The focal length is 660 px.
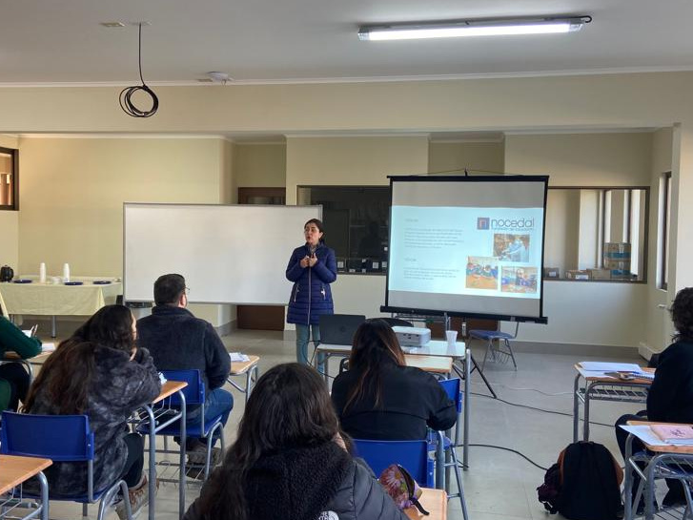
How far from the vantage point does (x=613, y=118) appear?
17.3 feet

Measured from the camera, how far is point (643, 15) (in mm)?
3950

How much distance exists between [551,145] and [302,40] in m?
4.38

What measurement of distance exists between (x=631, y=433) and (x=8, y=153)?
28.4 feet

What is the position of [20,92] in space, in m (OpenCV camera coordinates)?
(-3.01, -1.55, 5.95)

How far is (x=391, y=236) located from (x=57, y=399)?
3.55 m

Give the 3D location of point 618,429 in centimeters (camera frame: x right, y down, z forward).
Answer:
(148, 93, 371)

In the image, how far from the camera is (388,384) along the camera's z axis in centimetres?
265

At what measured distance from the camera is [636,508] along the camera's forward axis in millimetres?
3145

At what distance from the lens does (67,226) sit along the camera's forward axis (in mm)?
8944

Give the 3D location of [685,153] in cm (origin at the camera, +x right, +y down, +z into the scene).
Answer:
(254, -80, 510)

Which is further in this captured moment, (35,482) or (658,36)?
(658,36)

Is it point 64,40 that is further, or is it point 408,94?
point 408,94

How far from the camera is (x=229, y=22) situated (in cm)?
413

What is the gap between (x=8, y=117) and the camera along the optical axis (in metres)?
5.97

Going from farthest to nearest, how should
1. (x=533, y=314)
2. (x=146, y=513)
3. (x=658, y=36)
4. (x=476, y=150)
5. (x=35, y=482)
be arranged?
(x=476, y=150) → (x=533, y=314) → (x=658, y=36) → (x=146, y=513) → (x=35, y=482)

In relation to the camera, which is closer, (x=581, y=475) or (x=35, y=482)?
(x=35, y=482)

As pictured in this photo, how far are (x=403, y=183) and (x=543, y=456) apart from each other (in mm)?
2439

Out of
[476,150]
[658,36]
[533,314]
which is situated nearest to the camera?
[658,36]

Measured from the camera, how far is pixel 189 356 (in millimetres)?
3447

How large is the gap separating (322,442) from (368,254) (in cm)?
737

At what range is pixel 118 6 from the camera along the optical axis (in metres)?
3.81

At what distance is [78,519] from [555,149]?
657 cm
